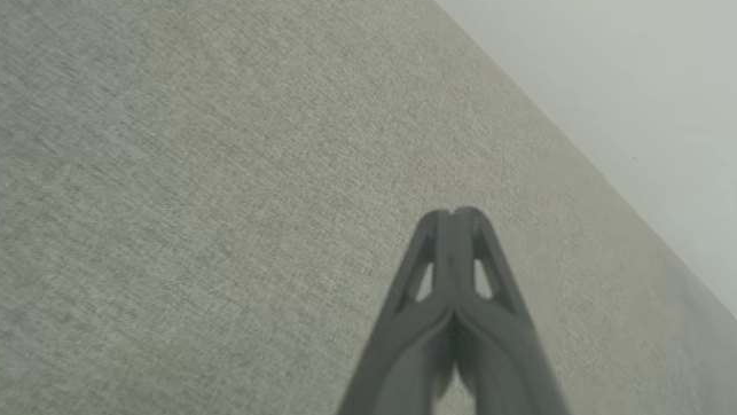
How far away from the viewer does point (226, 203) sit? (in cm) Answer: It's about 22 centimeters away.
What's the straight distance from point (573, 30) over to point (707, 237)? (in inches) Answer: It's about 15 inches.
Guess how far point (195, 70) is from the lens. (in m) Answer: 0.24 meters or so.
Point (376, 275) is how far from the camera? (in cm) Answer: It's 25 centimeters away.
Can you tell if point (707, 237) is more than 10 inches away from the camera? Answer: Yes
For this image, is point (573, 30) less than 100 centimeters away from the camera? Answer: Yes
